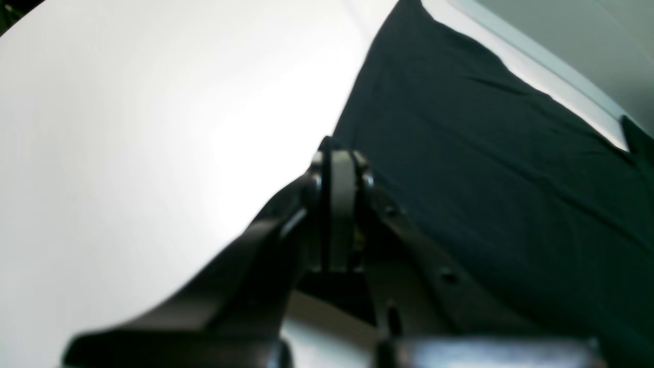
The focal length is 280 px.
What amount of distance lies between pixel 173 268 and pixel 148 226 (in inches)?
1.29

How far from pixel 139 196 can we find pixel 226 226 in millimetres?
60

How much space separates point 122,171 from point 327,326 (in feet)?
0.58

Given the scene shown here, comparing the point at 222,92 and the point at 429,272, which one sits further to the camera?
the point at 222,92

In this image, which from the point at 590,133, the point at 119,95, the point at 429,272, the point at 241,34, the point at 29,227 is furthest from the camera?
the point at 590,133

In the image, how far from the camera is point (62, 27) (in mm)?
229

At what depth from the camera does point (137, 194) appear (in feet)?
0.61

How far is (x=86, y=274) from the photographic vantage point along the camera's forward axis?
0.513 ft

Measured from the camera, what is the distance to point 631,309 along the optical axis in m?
0.29

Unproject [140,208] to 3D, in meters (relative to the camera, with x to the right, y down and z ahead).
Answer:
(-0.127, 0.014, 0.183)

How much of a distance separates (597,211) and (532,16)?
40.3cm

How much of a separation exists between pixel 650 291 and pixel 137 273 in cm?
50.5

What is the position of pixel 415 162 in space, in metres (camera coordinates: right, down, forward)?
(0.086, -0.025, 0.289)

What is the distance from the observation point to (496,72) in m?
0.45

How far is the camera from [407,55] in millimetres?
387

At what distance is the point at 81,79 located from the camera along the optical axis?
0.21m

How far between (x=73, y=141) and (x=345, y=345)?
0.23m

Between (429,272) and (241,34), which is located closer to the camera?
(429,272)

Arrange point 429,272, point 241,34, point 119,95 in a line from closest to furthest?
point 429,272
point 119,95
point 241,34

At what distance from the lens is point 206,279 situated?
5.9 centimetres

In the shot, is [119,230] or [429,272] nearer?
[429,272]

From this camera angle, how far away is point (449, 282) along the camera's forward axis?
0.06m

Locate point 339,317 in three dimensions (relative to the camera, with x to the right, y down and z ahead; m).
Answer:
(0.004, 0.089, 0.190)
